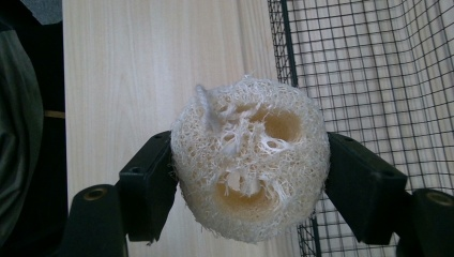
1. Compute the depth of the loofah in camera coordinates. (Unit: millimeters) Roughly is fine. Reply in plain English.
The distance between the lens and the loofah is 78 mm.
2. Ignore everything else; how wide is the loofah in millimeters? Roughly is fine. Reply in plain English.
The width of the loofah is 54 mm.
